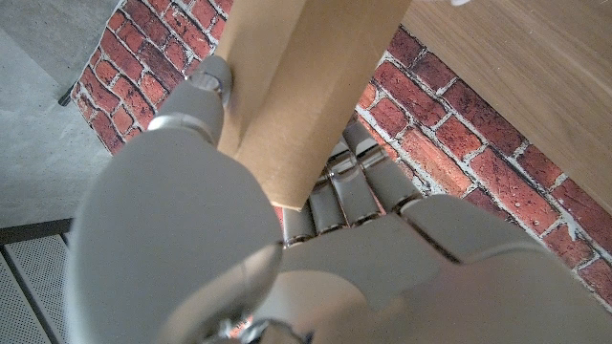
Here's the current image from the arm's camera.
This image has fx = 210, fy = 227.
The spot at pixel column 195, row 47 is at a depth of 64.0cm.
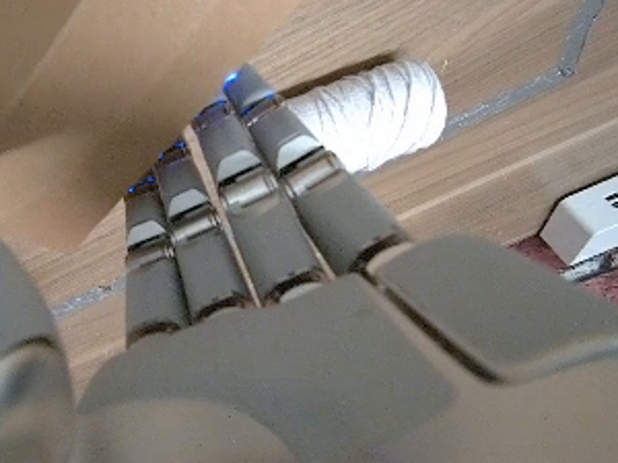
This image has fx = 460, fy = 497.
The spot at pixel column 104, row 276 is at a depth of 33.6cm.
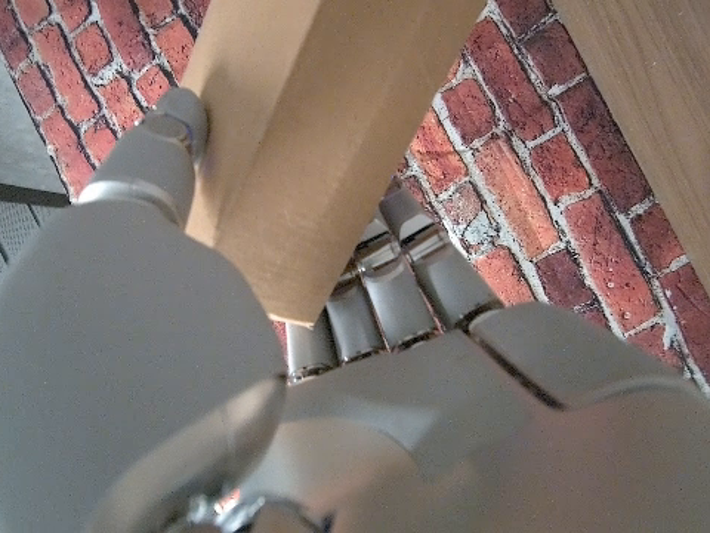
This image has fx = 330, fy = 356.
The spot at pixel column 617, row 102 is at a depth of 50.8cm.
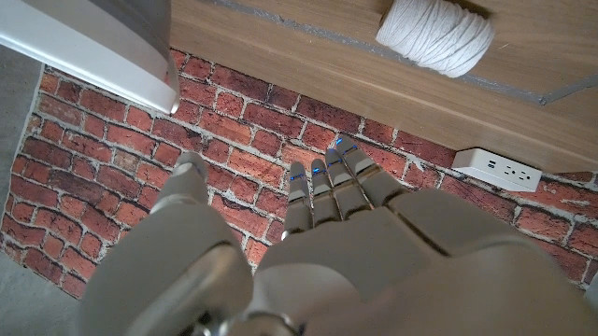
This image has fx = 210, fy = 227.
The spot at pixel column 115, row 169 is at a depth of 69.7cm.
